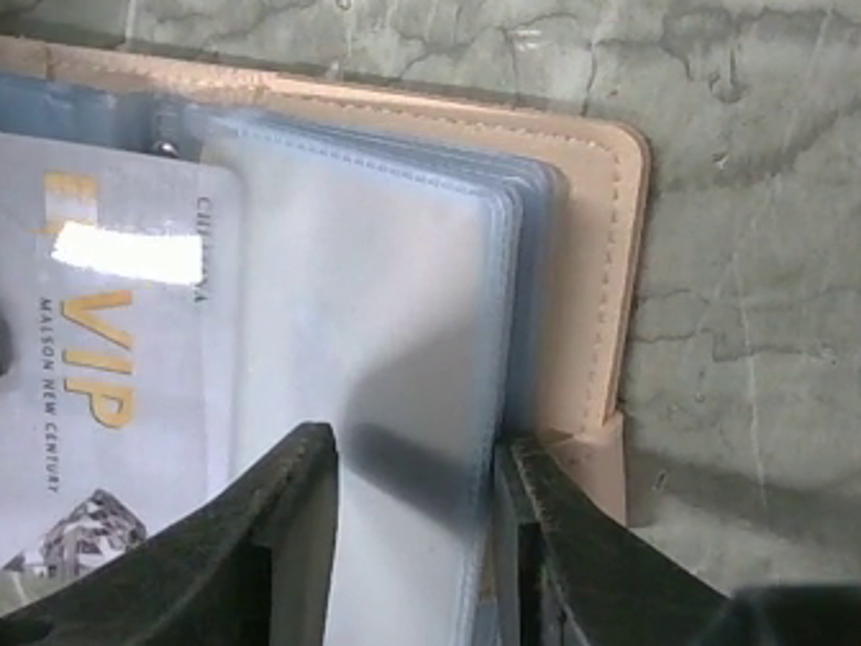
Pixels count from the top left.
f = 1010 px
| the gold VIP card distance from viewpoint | 16.2cm |
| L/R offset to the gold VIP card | 5.4cm to the left |
